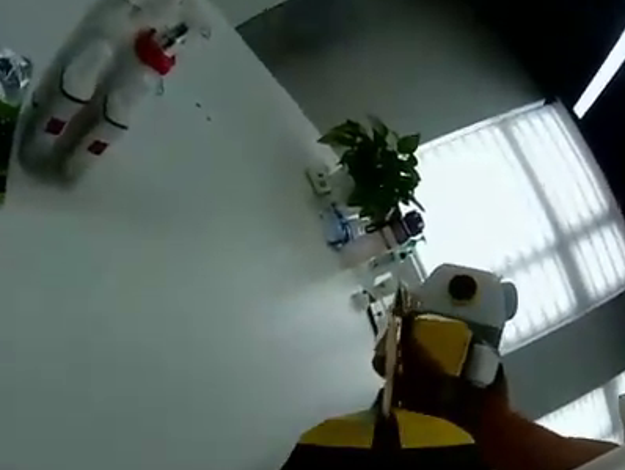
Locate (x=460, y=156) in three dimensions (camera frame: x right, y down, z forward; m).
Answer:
(1.131, -0.634, 2.355)

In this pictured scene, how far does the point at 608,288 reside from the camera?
178.8 centimetres

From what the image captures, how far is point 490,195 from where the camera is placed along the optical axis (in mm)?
2234

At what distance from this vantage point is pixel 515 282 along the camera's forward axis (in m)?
2.080

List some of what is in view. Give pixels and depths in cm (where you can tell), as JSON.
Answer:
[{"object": "thin golden strip", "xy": [390, 368]}, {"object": "potted plant", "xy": [376, 170], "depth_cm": 101.4}, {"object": "white table", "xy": [148, 332], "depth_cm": 25.7}]

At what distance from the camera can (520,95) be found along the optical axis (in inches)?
86.52

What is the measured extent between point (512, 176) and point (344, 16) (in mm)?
2208

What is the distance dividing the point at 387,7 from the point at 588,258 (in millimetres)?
2927

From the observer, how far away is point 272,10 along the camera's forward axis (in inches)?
119.47

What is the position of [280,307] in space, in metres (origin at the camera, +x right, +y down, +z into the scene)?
(-0.052, 0.110, 0.504)

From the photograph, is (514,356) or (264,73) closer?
(264,73)

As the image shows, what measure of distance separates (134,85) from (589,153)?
301.4cm

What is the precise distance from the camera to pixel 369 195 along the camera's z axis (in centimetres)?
101.6

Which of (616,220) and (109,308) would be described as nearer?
(109,308)

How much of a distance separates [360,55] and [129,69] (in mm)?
2923

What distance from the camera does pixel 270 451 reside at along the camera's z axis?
30.6cm

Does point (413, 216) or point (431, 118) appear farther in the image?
point (431, 118)

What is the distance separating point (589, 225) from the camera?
6.277ft
